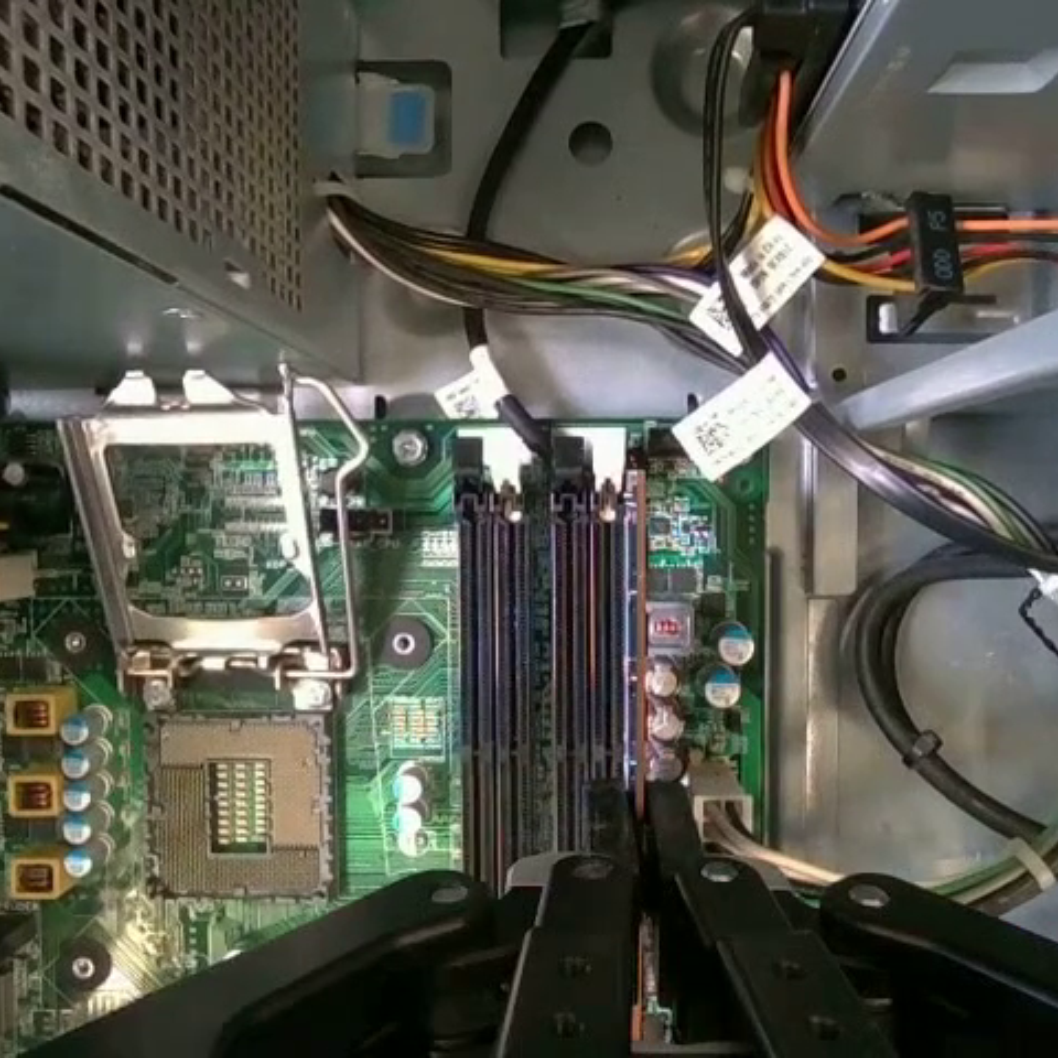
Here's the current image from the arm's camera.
Find the distance between the open processor socket @ 234,796 and the camera.
(a) 0.300 m (b) 0.196 m
Answer: (b) 0.196 m
Straight-line distance, the open processor socket @ 234,796 to the ram @ 640,640?
(a) 0.099 m (b) 0.054 m
Answer: (a) 0.099 m
need width of the open processor socket @ 234,796
(a) 0.177 m (b) 0.041 m (c) 0.108 m (d) 0.066 m
Answer: (b) 0.041 m
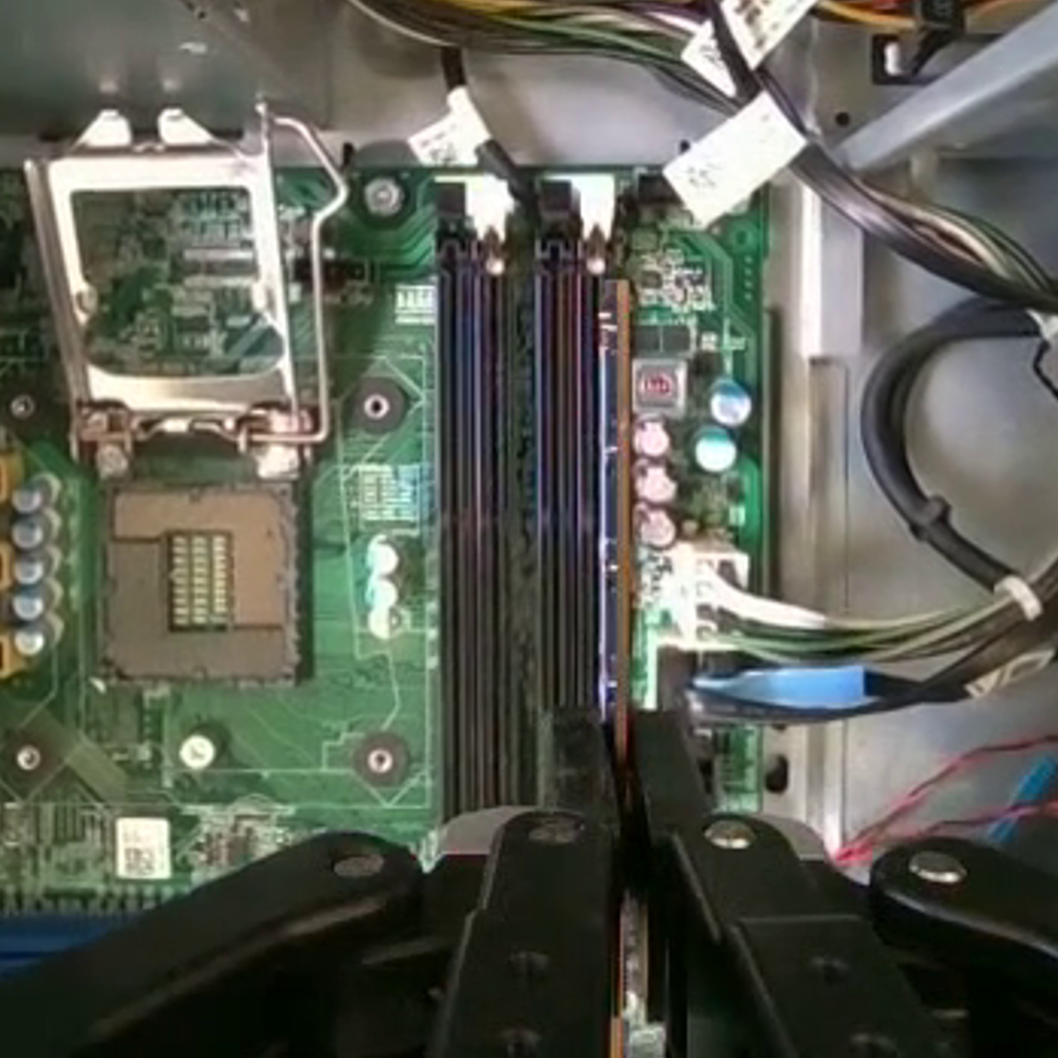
Find the distance between the processor socket @ 196,579 and the camera.
(a) 0.253 m (b) 0.169 m (c) 0.113 m (d) 0.075 m
Answer: (a) 0.253 m
Straight-line distance, the ram @ 612,518 to the processor socket @ 196,579?
(a) 0.019 m (b) 0.192 m (c) 0.089 m (d) 0.041 m
Answer: (c) 0.089 m
need width of the processor socket @ 196,579
(a) 0.010 m (b) 0.078 m (c) 0.020 m (d) 0.040 m
Answer: (d) 0.040 m
